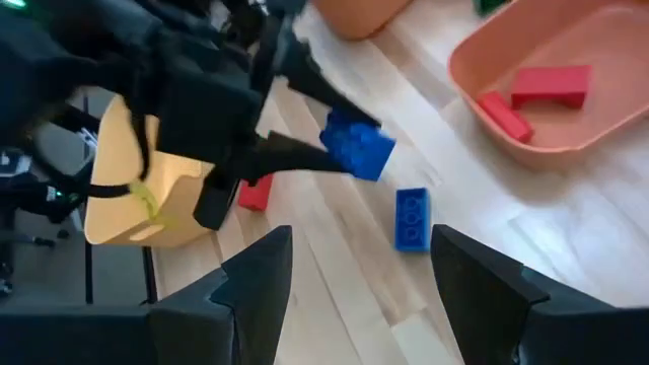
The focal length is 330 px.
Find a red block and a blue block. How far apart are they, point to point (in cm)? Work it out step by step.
Red block: at (555, 84), depth ~ 30.5 cm
Blue block: at (413, 199), depth ~ 34.6 cm
Offset in the image plane ~ 16.5 cm
Depth offset = 34.6 - 30.5 = 4.1 cm
Straight-line distance = sqrt(offset in the image plane**2 + depth offset**2) = sqrt(16.5**2 + 4.1**2) = 17.0 cm
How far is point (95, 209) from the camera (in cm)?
47.1
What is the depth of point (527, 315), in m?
0.060
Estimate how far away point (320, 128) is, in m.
0.475
